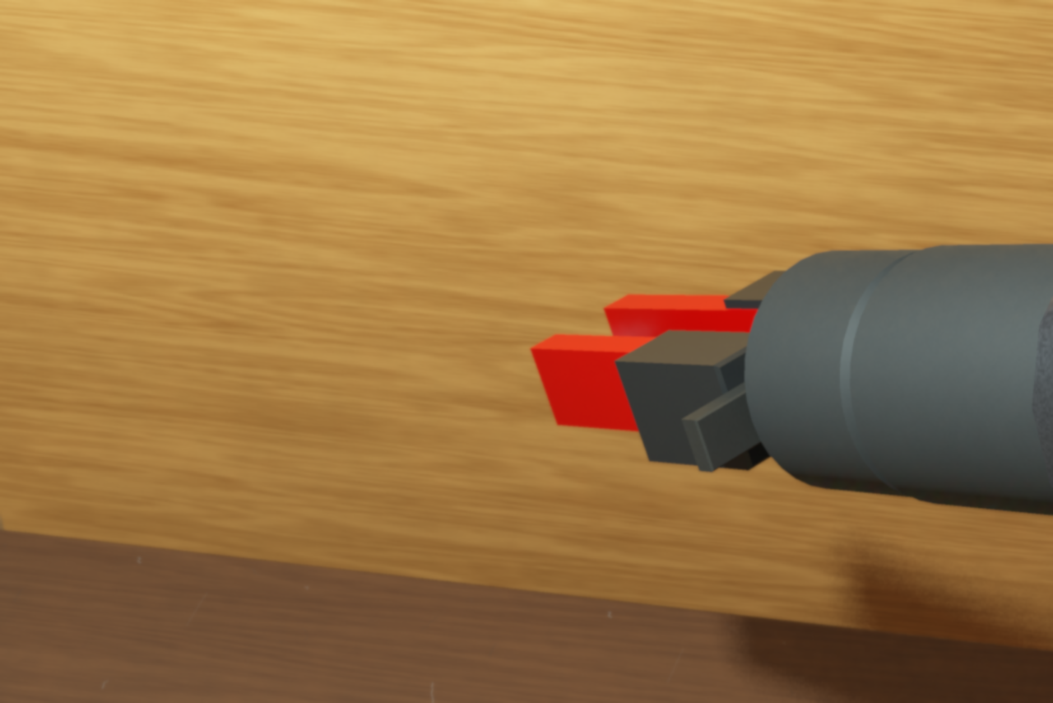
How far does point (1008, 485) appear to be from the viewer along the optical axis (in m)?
0.604

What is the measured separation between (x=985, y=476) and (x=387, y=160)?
361mm

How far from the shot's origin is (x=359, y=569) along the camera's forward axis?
1.091 metres

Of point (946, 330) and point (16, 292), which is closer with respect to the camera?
point (946, 330)

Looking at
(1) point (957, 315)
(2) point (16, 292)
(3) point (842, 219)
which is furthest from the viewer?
(2) point (16, 292)

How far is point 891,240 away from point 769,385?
270mm

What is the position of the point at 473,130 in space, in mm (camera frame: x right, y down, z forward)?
(-18, -75, 904)

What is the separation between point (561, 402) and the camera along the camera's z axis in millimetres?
753

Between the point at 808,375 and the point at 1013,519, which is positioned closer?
the point at 808,375

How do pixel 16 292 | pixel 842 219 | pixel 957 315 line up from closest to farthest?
pixel 957 315, pixel 842 219, pixel 16 292

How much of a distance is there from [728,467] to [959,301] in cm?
9.7

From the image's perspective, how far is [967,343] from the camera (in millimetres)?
600

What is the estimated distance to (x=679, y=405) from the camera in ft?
2.257

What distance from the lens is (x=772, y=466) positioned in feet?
3.309

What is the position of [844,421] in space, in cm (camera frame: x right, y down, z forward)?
(7.6, 1.7, 63.7)

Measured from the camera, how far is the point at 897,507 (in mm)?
1016

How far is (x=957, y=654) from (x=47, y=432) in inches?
14.31

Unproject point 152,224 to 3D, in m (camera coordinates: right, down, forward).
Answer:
(-0.134, -0.046, 0.960)

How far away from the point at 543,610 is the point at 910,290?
0.385m

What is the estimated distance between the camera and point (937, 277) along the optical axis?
622 millimetres

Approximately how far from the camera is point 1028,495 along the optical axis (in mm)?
602

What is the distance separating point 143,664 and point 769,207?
0.918 feet
